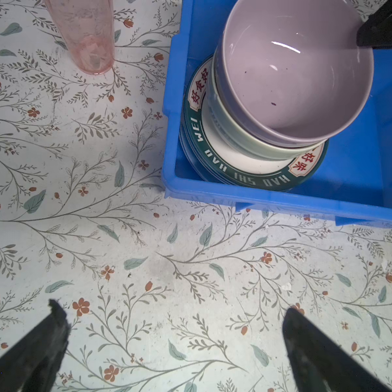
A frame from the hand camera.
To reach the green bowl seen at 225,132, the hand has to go right.
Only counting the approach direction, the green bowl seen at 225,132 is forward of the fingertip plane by 0.191 metres.
